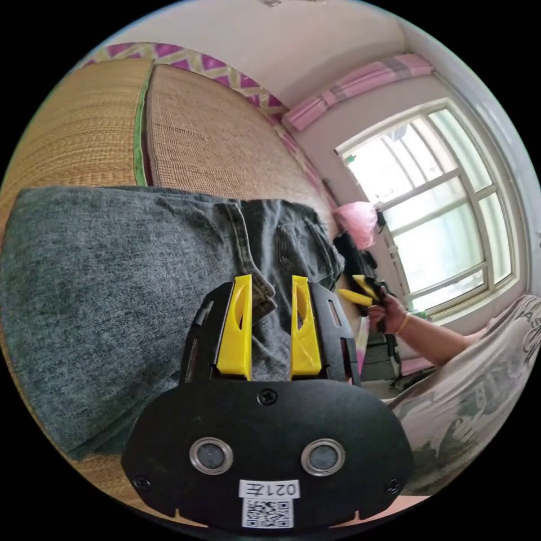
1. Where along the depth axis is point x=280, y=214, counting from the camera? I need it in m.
0.397
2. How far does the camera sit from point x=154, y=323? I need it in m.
0.134
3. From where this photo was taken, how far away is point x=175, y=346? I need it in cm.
14.3
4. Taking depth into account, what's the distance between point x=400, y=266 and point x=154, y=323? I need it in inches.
86.8
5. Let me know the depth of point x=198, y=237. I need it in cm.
20.7
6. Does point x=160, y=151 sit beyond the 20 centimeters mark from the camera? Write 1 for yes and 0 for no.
1
